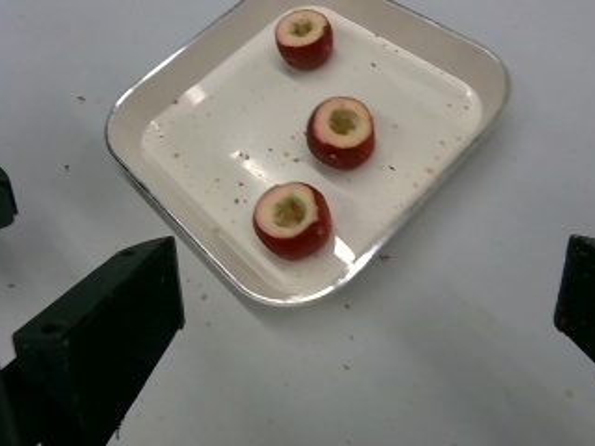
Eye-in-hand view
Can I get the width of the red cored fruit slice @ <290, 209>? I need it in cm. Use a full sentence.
To fit around the red cored fruit slice @ <290, 209>, the fingers should spread 2.9 cm.
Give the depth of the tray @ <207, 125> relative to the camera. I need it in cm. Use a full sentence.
The tray @ <207, 125> has a depth from the camera of 20.6 cm.
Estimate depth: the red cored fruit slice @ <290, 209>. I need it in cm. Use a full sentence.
The red cored fruit slice @ <290, 209> lies at roughly 16.2 cm from the camera.
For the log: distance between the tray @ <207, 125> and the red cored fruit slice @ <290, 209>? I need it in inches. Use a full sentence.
In the real scene, the tray @ <207, 125> and the red cored fruit slice @ <290, 209> are separated by 3.1 in, point to point.
